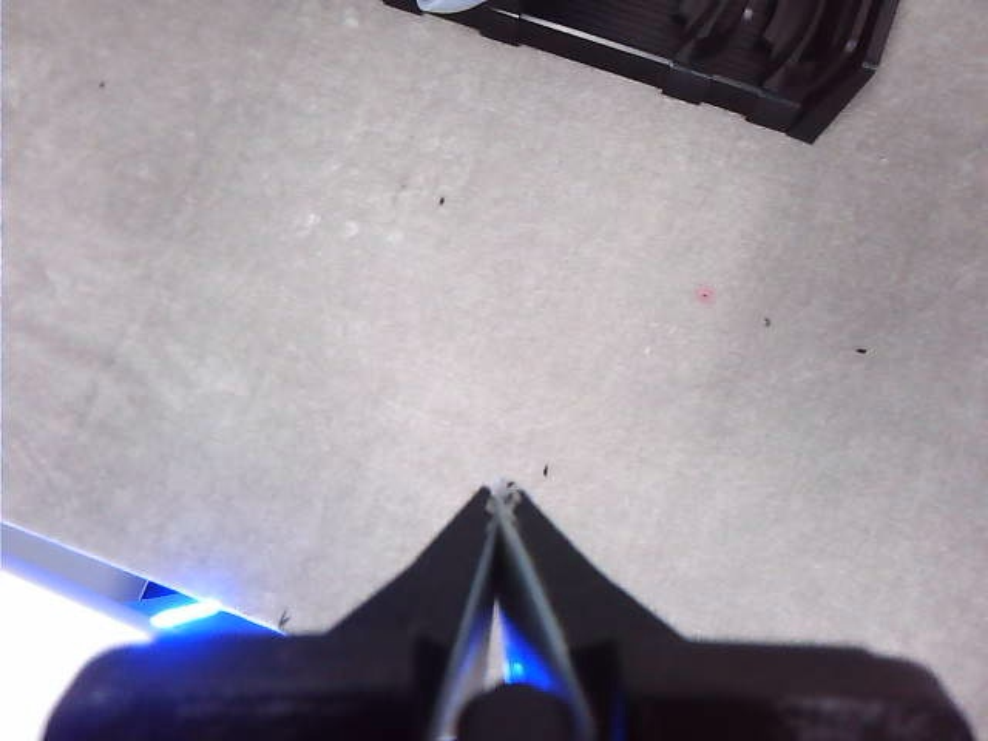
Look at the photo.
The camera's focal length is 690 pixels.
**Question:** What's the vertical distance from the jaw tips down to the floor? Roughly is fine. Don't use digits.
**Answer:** Ten inches

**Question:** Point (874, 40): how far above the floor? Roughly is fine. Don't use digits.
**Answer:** Three inches

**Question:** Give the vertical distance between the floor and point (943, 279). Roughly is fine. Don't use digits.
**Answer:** Zero inches

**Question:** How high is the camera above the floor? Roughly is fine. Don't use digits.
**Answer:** Fifteen inches

